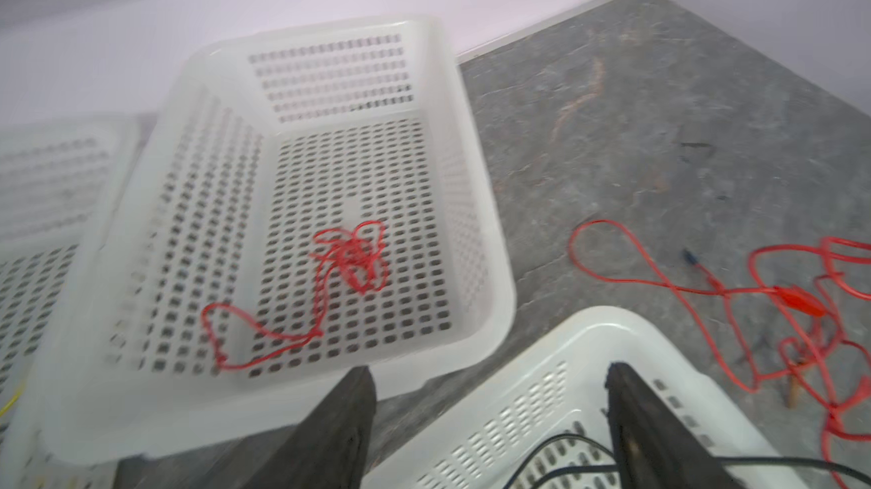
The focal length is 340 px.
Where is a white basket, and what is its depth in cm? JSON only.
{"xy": [315, 129], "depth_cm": 42.3}
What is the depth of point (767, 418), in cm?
26.1
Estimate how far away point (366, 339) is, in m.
0.290
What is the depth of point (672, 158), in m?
0.400
